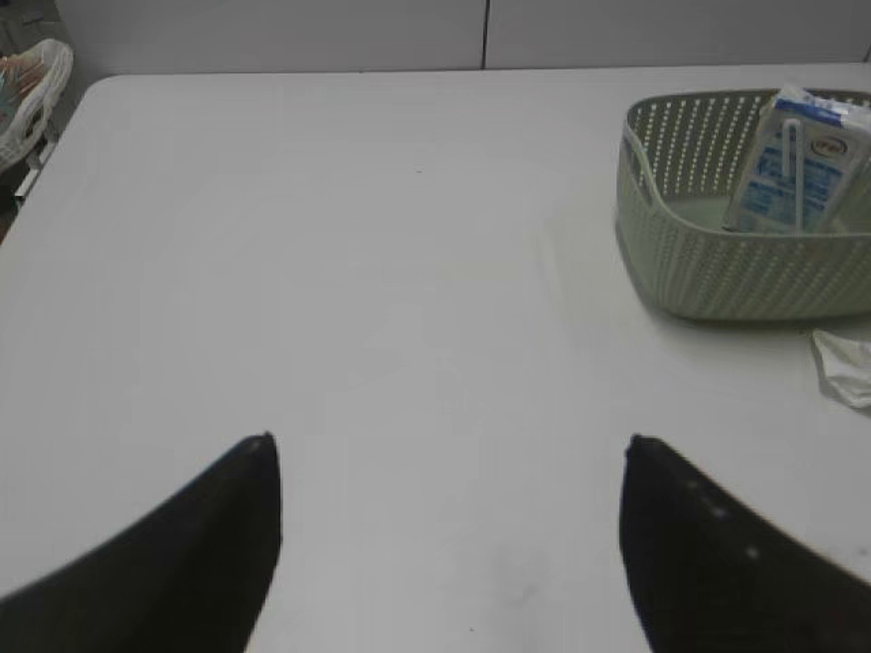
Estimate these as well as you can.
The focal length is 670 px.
The gap from the gripper tips to the milk at (796, 161) is around 424 mm.
The gap from the gripper tips to the basket at (721, 265) is around 357 mm.
